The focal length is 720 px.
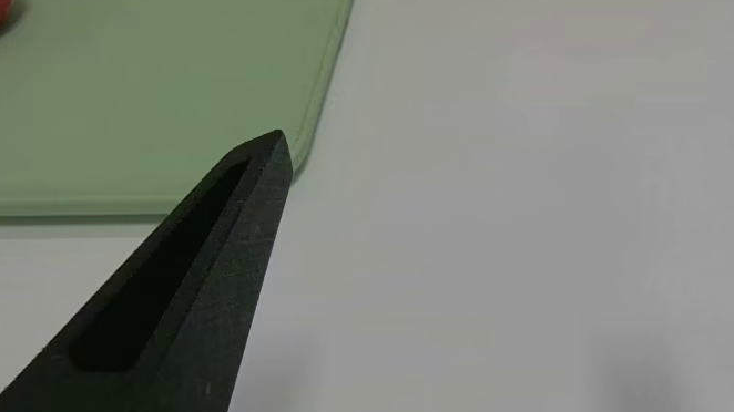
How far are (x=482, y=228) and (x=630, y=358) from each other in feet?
0.228

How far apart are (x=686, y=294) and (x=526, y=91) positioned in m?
0.121

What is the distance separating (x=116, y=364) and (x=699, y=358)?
173mm

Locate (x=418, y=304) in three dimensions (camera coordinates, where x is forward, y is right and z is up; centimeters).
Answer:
(23.1, 1.7, -3.1)

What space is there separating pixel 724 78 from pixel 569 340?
6.21 inches

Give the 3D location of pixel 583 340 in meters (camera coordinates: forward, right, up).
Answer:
(0.211, 0.066, -0.041)

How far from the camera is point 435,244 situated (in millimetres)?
248

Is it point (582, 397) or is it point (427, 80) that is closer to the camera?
point (582, 397)

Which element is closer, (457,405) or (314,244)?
(457,405)

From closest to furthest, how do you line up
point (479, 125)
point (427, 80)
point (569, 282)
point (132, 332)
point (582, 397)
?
point (132, 332) < point (582, 397) < point (569, 282) < point (479, 125) < point (427, 80)

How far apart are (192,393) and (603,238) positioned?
0.184 m

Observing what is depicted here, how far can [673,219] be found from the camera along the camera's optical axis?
239 millimetres

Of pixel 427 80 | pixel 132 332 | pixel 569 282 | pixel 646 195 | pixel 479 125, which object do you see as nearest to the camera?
pixel 132 332

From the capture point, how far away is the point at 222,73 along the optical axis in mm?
336

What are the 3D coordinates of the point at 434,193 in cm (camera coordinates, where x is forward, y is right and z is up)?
(26.6, 2.6, 0.5)

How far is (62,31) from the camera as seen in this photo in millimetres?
378

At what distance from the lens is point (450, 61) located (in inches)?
12.82

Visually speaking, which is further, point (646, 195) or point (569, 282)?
point (646, 195)

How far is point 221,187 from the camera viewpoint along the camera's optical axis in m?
0.106

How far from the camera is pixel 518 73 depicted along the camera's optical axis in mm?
312

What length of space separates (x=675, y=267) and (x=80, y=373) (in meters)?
0.197

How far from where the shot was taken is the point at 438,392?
20.7 cm

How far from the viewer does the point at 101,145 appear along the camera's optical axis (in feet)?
1.013
